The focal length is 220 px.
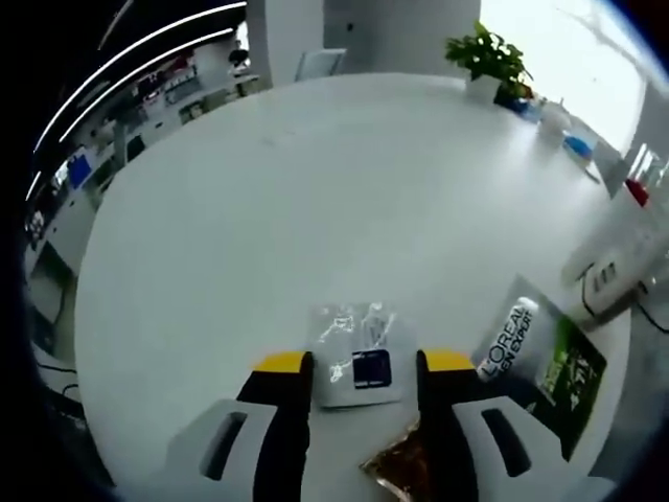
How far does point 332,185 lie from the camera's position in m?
0.22

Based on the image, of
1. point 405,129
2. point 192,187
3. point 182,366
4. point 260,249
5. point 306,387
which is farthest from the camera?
point 405,129

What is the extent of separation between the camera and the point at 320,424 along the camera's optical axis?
98mm

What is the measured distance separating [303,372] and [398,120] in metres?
0.41

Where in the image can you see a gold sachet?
(397, 465)

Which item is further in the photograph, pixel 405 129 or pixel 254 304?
pixel 405 129

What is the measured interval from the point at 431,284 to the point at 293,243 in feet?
0.37

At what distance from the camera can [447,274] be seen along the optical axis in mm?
157

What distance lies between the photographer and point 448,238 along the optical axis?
178mm

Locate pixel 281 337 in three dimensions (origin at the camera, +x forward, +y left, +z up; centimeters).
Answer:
(13.0, 4.7, -5.1)

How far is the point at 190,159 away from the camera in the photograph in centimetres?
29.3

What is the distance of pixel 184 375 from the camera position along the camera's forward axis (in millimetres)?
105

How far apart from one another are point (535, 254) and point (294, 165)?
28.8 cm

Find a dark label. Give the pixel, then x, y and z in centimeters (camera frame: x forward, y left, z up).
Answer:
(372,369), at (11.9, -1.0, -6.6)

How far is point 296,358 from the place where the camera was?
0.09m

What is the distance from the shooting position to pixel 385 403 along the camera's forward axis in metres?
0.11

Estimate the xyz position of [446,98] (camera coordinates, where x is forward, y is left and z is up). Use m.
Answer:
(0.535, -0.295, 0.511)

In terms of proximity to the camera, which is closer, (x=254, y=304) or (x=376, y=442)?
(x=376, y=442)

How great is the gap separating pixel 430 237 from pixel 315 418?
0.16m
